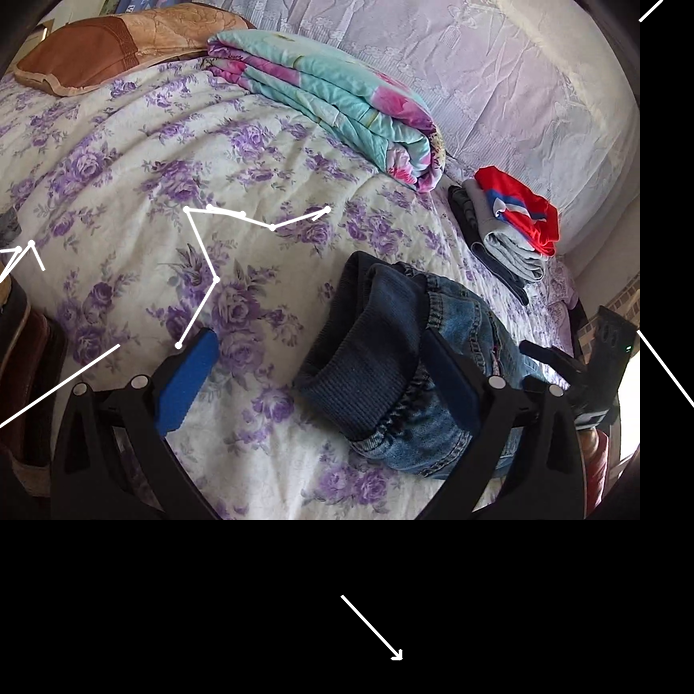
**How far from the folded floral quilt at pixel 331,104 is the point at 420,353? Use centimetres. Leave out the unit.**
34.3

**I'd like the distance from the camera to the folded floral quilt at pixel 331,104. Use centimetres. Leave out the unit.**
30.7

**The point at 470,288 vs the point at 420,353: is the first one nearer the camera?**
No

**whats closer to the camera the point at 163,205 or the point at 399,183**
point at 163,205

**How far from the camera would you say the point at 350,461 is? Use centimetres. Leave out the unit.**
9.4

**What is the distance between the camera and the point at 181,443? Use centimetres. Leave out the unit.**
6.6

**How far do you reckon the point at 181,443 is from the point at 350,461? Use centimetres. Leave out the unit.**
8.1

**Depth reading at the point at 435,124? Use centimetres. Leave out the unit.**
29.1

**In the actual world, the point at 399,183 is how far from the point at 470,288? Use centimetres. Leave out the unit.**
18.3

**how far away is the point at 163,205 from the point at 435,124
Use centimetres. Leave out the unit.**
35.8

